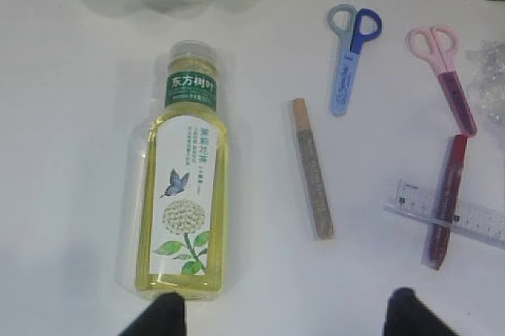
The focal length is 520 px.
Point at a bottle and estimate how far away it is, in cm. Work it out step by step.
Pixel: (183, 221)
Endpoints: (146, 168), (227, 172)
Size in the image = √((227 − 146)² + (172 − 168)²) = 81 px
True size ≈ 5.8 cm
Depth = focal length × true size ÷ size in the image = 520 × 5.8 ÷ 81 = 37.2 cm
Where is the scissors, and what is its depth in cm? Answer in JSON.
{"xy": [352, 39], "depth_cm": 49.7}
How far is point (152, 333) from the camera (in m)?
0.096
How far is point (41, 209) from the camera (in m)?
0.400
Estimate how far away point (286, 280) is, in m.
0.413
